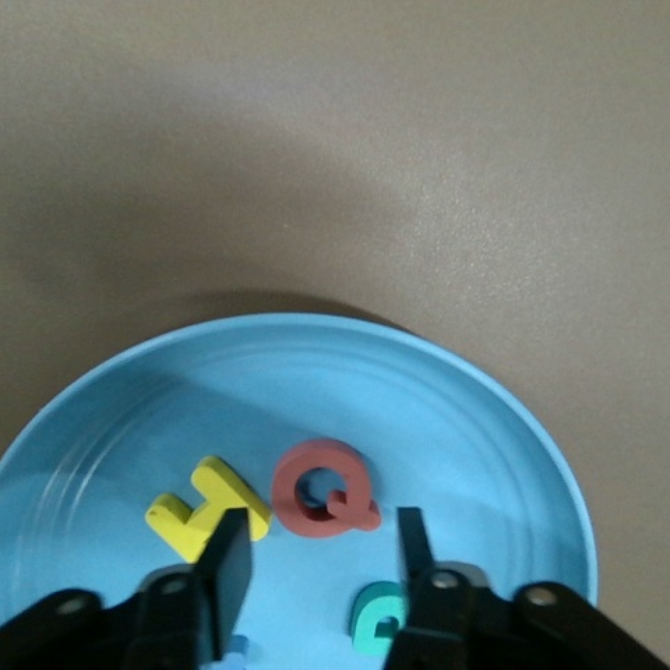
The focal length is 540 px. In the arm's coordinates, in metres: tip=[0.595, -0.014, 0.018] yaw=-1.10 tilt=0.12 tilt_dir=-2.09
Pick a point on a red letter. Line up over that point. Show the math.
Red letter: pixel (351, 508)
Spot straight below the gripper: (323, 514)
Error right in the picture ≈ 0.009 m
Error up in the picture ≈ 0.001 m
Picture right, in the arm's axes = (cos(yaw), sin(yaw)) = (cos(-1.10), sin(-1.10)) = (0.454, -0.891)
Picture up, in the arm's axes = (-sin(yaw), cos(yaw)) = (0.891, 0.454)
Move = error right × picture right + error up × picture up = 0.009 × (0.454, -0.891) + 0.001 × (0.891, 0.454) = (0.005, -0.008) m
Goal = tip + move = (0.595, -0.014) + (0.005, -0.008) = (0.600, -0.022) m
Length of the move = √(0.005² + (-0.008)²) = 0.009 m
Already lined up (within 0.02 m)? 0.009 < 0.02, so yes
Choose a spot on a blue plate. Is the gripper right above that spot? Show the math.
Blue plate: pixel (239, 390)
Spot straight below the gripper: (323, 514)
Error right in the picture ≈ -0.026 m
Error up in the picture ≈ 0.041 m
Picture right, in the arm's axes = (cos(yaw), sin(yaw)) = (cos(-1.10), sin(-1.10)) = (0.454, -0.891)
Picture up, in the arm's axes = (-sin(yaw), cos(yaw)) = (0.891, 0.454)
Move = error right × picture right + error up × picture up = -0.026 × (0.454, -0.891) + 0.041 × (0.891, 0.454) = (0.025, 0.042) m
Goal = tip + move = (0.595, -0.014) + (0.025, 0.042) = (0.620, 0.028) m
Length of the move = √(0.025² + 0.042²) = 0.049 m
Lined up (within 0.02 m)? 0.049 ≥ 0.02, so no
